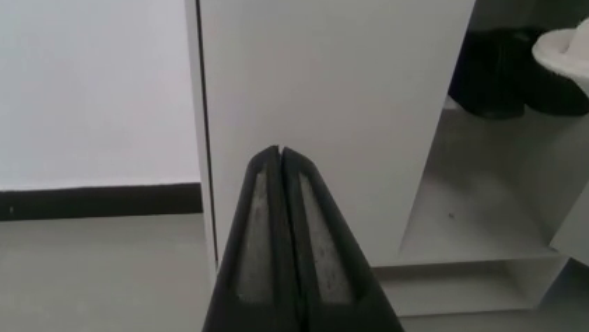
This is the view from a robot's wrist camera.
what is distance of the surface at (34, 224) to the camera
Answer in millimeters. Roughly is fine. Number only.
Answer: 760
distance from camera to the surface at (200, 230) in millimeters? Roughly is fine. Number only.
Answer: 774
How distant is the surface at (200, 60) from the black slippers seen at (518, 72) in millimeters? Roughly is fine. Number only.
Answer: 381
